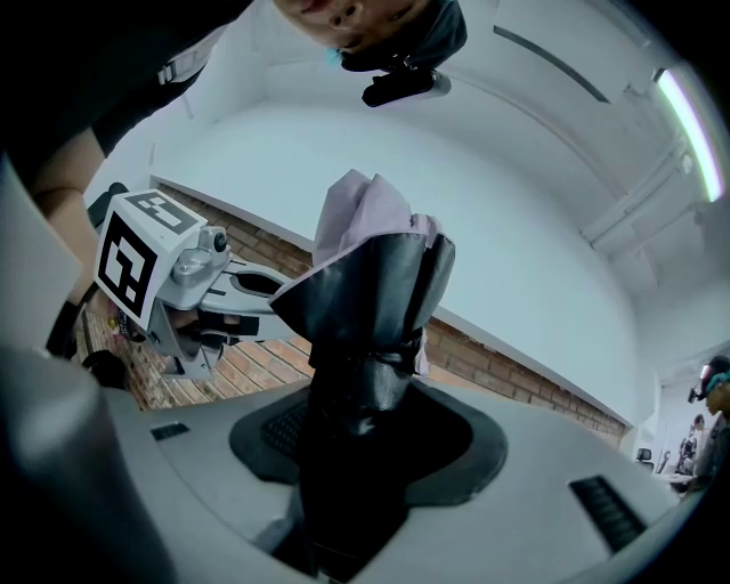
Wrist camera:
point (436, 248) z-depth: 85 mm.
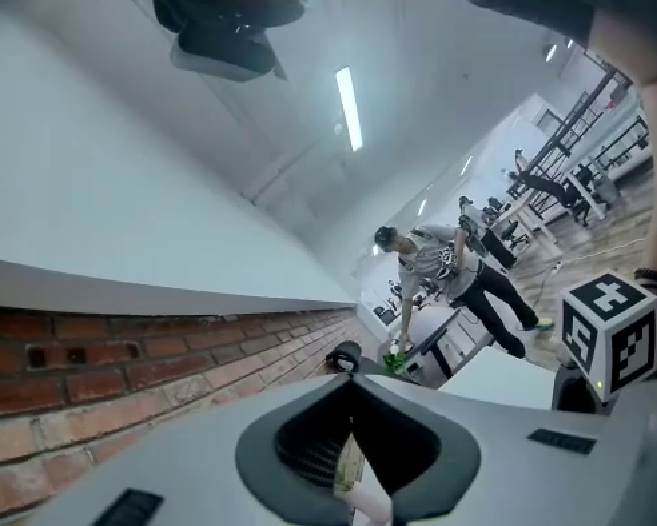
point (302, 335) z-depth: 1023 mm.
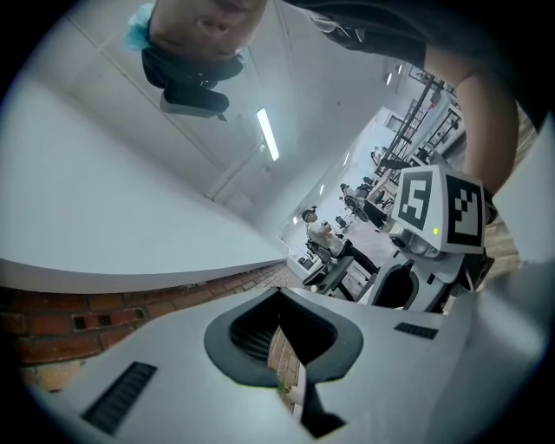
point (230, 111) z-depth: 1230 mm.
